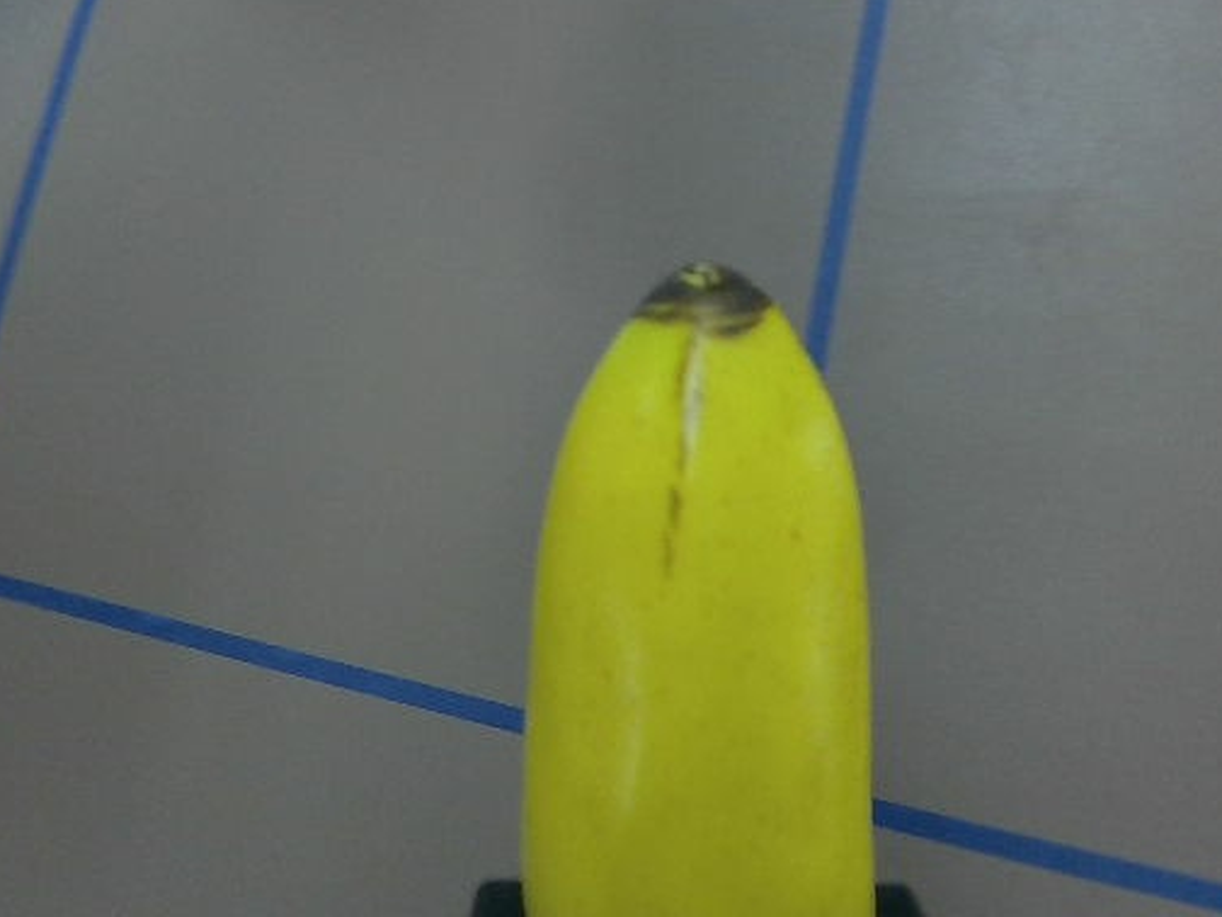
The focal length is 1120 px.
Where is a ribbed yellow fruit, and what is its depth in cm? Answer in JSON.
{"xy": [701, 636], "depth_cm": 11.7}
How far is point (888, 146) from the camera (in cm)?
50.5
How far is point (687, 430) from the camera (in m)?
0.122
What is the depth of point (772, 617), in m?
0.117
